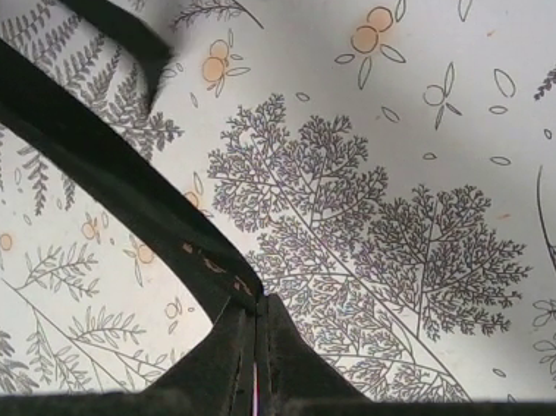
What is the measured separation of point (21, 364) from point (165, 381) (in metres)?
0.219

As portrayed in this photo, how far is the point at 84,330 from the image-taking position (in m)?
0.254

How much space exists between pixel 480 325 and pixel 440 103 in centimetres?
7.1

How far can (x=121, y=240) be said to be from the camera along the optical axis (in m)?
0.245

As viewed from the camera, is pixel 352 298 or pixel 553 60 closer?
pixel 553 60

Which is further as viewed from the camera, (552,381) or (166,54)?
(166,54)

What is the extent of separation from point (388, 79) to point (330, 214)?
0.161 feet

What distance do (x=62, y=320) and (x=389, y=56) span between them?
18.2 centimetres

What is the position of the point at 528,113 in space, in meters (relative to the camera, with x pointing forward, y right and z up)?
(0.173, 0.074, 0.028)

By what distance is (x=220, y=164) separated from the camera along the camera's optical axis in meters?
0.223

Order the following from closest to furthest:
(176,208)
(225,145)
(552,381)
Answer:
(176,208) < (552,381) < (225,145)

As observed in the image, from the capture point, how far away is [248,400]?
0.259ft

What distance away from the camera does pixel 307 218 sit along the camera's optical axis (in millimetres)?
205

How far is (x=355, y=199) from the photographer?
0.648ft

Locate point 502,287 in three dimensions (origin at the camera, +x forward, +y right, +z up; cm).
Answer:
(17.5, 6.8, -2.4)

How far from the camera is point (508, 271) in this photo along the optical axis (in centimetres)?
17.4

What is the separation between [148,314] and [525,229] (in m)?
0.148

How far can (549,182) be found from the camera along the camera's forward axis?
0.558 feet

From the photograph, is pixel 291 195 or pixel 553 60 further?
pixel 291 195

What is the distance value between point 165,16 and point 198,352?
0.176 meters

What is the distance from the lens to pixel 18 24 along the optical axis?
11.01 inches

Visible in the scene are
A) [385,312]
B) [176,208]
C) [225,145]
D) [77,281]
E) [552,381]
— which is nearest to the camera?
[176,208]

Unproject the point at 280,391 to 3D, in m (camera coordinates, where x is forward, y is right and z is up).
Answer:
(0.082, 0.000, -0.026)
